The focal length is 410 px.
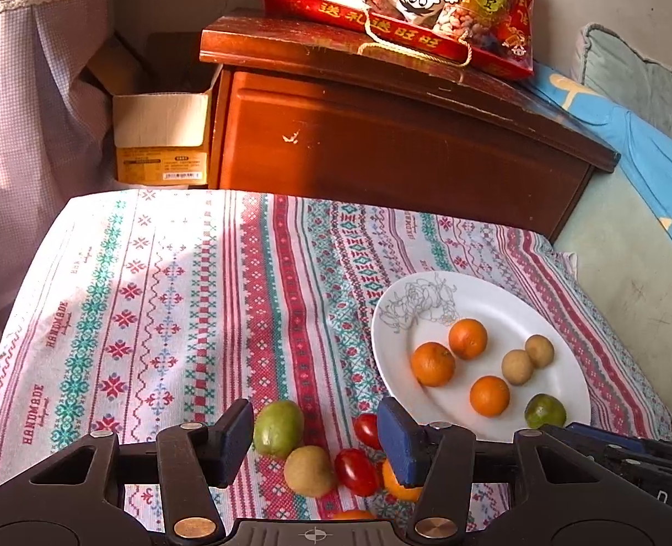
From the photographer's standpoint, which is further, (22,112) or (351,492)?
(22,112)

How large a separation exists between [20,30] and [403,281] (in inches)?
18.54

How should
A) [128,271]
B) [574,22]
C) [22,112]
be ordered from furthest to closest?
[574,22], [22,112], [128,271]

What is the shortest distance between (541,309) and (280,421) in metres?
0.316

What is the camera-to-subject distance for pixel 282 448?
8.02 inches

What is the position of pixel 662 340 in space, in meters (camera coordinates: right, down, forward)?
(0.360, 0.064, 0.342)

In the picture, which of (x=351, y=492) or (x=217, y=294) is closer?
(x=351, y=492)

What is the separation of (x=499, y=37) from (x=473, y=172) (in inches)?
10.12

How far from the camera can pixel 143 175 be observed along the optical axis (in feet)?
1.681

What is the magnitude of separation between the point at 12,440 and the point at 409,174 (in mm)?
418

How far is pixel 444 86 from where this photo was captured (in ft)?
1.145

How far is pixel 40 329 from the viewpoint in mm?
226

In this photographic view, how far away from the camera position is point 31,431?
0.175m

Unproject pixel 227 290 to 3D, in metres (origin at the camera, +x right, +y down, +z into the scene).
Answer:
(-0.083, 0.013, 0.307)

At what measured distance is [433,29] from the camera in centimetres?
49.6

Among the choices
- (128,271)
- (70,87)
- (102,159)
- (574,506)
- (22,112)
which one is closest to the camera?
(574,506)

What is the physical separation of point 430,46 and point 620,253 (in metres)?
0.382

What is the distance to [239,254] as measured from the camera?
0.341 metres

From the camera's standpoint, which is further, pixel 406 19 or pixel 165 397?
pixel 406 19

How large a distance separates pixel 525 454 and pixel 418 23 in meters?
0.575

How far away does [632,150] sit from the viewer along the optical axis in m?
0.397

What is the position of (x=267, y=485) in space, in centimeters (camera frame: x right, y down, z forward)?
(-3.7, 11.6, 20.1)

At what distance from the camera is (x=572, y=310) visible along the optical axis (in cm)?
41.2
